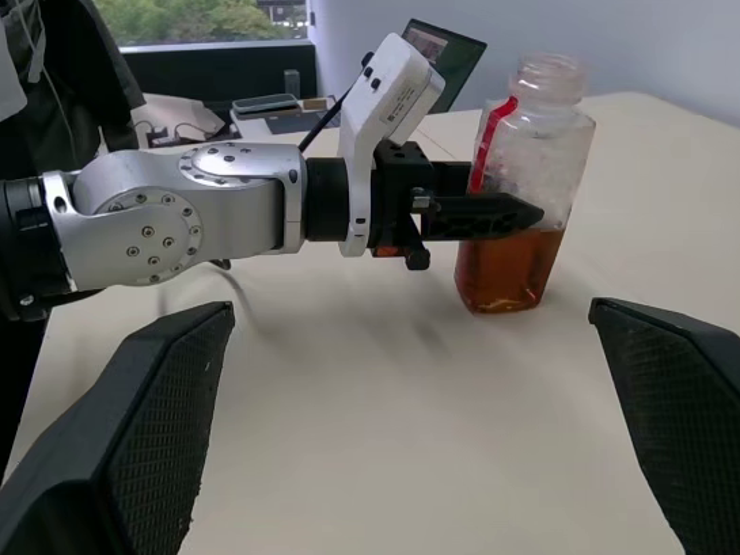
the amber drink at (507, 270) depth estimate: 34 centimeters
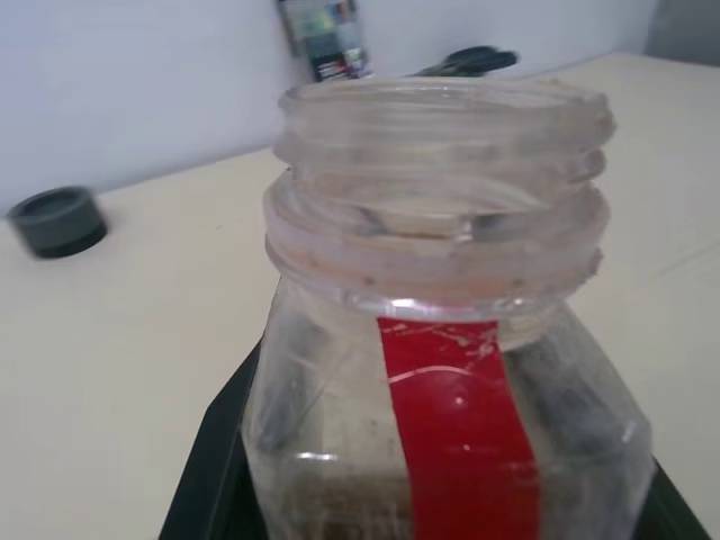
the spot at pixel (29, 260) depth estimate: 37 centimeters
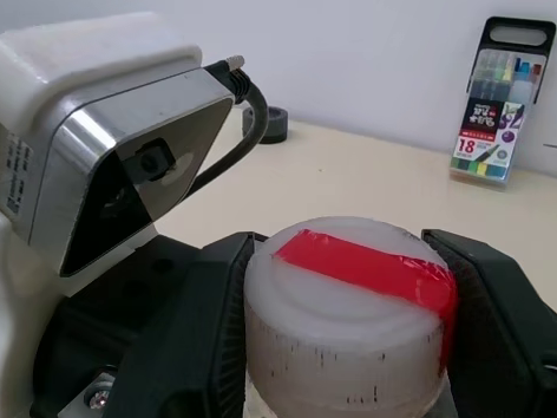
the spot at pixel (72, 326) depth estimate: 12 centimeters
